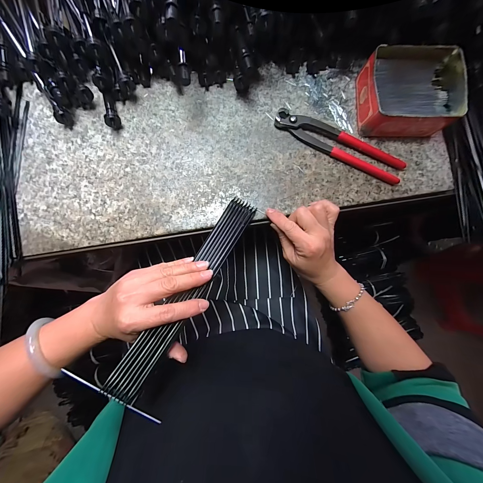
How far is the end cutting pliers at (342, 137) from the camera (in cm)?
31.0
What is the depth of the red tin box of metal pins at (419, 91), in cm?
29.8
